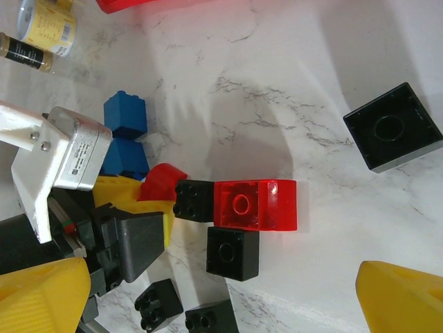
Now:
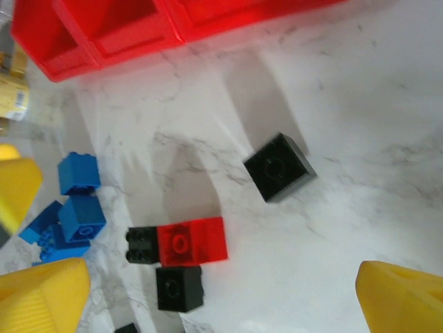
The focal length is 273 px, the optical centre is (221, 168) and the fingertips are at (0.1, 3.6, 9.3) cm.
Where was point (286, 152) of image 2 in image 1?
[410, 110]
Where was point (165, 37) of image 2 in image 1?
out of view
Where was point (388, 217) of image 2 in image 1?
out of view
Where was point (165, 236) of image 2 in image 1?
[224, 194]
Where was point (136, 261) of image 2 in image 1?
[185, 216]
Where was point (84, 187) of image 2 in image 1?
[129, 131]
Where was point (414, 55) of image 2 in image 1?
out of view
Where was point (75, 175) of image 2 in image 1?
[122, 115]
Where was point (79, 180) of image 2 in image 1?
[126, 122]
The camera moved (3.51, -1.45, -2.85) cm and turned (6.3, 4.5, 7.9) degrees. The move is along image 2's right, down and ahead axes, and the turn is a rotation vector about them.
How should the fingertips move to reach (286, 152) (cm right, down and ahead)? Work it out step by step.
Match in image 1: (410, 110)
Lens distortion: small
Without the rotation = (410, 110) rotated by (-6.3, -4.5, -7.9) degrees = (369, 121)
Shift in x = 369 - 286 = 83 px
Pixels from centre = 369 - 221 = 148 px
Depth = (focal length · move right - pixels from centre · move ahead) / shift = (273 · 3.51 - 148 · (-2.85)) / 83 = (958.23 - (-421.8)) / 83 = 1380.03 / 83 = 16.6 cm
Right of the camera = (x - centre x) · depth / focal length = (286 - 221) · 16.6 / 273 = 4.0 cm
Down from the camera = (y - centre y) · depth / focal length = (152 - 168) · 16.6 / 273 = -1.0 cm
From the fingertips = (right, down, depth) - fingertips = (4.0, -1.0, 16.6) - (0.1, 3.6, 9.3) = (3.9, -4.6, 7.3) cm
Between the fingers? no
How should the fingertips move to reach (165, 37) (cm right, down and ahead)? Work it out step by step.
Match in image 1: out of view, so can't triangulate
Depth ≈ 21.9 cm
Right of the camera = (x - centre x) · depth / focal length = (165 - 221) · 21.9 / 273 = -4.5 cm
Down from the camera = (y - centre y) · depth / focal length = (37 - 168) · 21.9 / 273 = -10.5 cm
From the fingertips = (right, down, depth) - fingertips = (-4.5, -10.5, 21.9) - (0.1, 3.6, 9.3) = (-4.6, -14.1, 12.6) cm
Between the fingers? no
